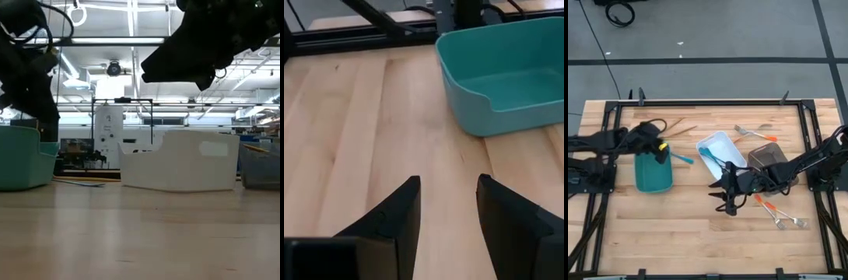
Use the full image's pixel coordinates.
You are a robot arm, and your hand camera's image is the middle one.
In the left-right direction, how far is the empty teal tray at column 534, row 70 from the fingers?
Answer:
Right: 0.15 m
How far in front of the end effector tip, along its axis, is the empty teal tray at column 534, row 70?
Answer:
Approx. 0.31 m
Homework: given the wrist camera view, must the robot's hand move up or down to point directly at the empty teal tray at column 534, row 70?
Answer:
Up
